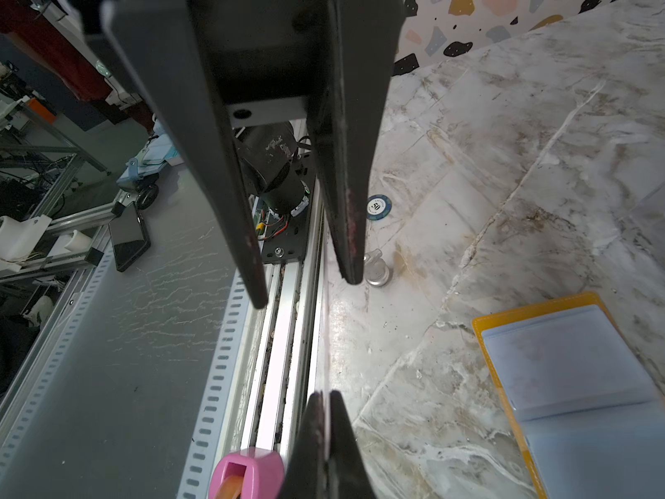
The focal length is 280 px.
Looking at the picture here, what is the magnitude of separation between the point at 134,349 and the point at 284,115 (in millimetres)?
452

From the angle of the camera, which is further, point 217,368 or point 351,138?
point 217,368

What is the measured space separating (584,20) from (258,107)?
559mm

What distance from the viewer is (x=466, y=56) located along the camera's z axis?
470mm

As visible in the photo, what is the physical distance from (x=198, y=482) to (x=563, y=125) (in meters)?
0.57

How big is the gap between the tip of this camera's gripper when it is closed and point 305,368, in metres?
0.24

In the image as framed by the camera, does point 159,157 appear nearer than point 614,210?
No

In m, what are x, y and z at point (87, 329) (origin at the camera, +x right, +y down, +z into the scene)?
(-0.431, 0.132, 0.483)

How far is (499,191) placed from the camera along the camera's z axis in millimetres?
334

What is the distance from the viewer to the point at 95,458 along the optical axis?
0.35 metres

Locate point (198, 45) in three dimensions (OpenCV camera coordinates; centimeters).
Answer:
(-3.3, -4.7, 6.7)

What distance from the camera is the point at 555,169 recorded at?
323 millimetres

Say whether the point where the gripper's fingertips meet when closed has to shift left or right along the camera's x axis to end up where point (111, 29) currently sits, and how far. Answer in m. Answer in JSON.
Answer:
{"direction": "left", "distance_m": 0.045}

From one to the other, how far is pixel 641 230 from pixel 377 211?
25.3 cm

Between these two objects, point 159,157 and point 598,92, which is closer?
point 598,92

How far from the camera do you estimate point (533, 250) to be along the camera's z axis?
0.29 m

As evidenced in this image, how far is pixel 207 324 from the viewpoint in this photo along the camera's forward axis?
0.39 meters

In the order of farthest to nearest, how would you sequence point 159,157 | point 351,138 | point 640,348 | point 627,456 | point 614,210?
point 159,157 > point 614,210 > point 640,348 > point 627,456 > point 351,138

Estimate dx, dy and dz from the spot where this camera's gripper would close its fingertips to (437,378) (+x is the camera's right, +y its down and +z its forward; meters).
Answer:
(0.102, 0.064, 0.172)

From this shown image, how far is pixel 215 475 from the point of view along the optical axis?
25.8 cm

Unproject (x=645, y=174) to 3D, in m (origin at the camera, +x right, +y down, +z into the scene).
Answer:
(0.313, -0.070, 0.287)

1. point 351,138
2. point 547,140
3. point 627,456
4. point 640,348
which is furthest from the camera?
point 547,140

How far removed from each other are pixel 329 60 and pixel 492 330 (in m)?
0.26

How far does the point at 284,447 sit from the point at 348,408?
7.8 centimetres

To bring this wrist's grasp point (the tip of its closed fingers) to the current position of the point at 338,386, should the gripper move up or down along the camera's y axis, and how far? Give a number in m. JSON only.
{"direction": "down", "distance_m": 0.085}

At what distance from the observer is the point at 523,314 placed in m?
0.26

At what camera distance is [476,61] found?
1.492 ft
